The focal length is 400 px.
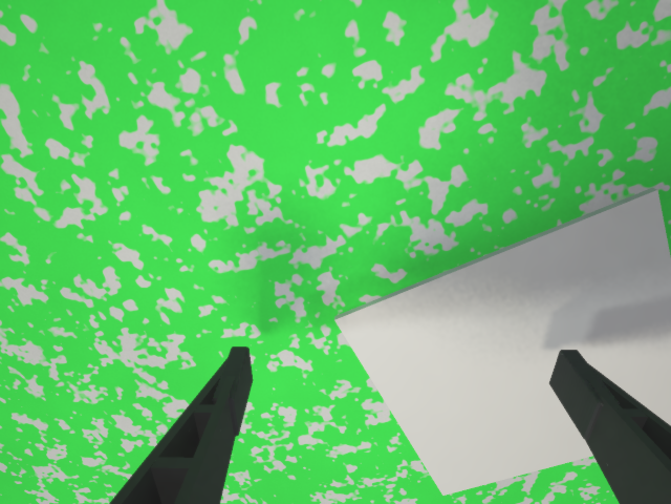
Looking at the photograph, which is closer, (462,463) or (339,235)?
(339,235)

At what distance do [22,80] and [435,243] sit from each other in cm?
12.6

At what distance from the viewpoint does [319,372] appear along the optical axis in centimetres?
15.0

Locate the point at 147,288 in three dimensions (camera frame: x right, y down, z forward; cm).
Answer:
(-6.5, 1.2, 13.8)

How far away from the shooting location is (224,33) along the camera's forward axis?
103 millimetres

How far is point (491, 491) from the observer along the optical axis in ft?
0.576

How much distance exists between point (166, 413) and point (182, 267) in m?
0.070

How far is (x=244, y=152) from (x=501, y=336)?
10.3 cm

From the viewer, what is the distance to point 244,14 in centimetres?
10.1

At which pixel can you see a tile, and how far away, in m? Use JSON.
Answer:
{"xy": [509, 335], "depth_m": 0.136}

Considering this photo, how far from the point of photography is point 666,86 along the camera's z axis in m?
0.103

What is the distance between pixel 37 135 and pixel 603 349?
19.1 centimetres

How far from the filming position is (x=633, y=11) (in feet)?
0.317

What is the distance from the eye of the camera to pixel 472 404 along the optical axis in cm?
15.1

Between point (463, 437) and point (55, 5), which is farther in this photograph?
point (463, 437)

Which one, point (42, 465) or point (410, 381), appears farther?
point (42, 465)

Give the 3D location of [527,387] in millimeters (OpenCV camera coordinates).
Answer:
(70, 49, 146)

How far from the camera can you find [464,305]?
0.433 feet
